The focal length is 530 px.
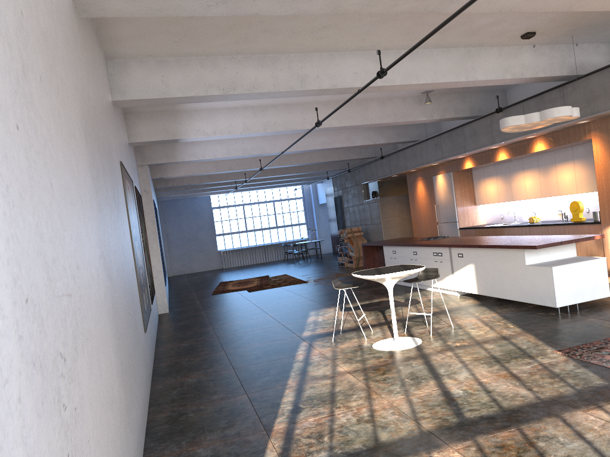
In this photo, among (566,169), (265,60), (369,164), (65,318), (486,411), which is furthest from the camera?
(369,164)

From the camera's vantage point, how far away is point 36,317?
162 centimetres

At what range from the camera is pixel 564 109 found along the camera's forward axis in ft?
23.6

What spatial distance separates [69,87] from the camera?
3.04 m

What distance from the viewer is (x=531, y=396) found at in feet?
14.3

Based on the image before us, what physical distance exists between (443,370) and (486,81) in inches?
193

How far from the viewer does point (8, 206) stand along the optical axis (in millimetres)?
1492

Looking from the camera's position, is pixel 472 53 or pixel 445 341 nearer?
pixel 445 341

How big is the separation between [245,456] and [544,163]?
8.98 m

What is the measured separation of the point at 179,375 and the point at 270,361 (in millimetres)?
1138

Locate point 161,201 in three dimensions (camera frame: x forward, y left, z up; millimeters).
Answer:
(24699, 7762, 1809)

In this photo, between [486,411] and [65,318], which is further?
[486,411]

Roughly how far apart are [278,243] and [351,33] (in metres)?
19.8

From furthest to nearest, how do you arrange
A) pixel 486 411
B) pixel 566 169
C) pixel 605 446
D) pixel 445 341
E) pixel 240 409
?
pixel 566 169 > pixel 445 341 > pixel 240 409 > pixel 486 411 > pixel 605 446

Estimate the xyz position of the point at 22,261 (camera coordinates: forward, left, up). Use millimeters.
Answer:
(1558, 899, -64)

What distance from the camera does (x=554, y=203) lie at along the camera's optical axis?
35.7 ft

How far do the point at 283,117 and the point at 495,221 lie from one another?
6013 millimetres

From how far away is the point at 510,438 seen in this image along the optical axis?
3642mm

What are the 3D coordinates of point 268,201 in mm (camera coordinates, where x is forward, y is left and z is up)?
(26281, 2946, 1925)

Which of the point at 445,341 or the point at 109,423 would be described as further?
the point at 445,341

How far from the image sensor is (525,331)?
21.2ft

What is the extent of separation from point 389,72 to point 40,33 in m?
5.85

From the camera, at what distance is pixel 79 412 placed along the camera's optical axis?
80.6 inches
